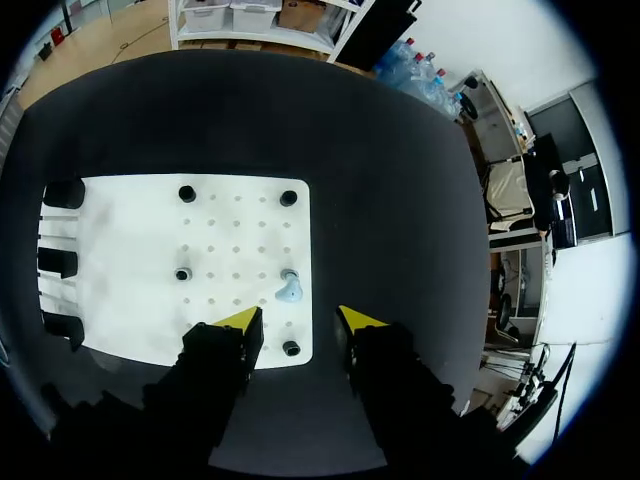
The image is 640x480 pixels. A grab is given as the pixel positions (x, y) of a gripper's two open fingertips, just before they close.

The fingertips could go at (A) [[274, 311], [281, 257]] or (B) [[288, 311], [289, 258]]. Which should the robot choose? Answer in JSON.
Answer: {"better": "B", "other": "slips"}

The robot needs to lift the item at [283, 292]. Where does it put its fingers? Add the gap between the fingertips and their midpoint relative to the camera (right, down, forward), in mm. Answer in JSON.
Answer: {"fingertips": [[277, 306], [300, 266]], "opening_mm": 36, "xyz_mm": [-14, 40, 158]}

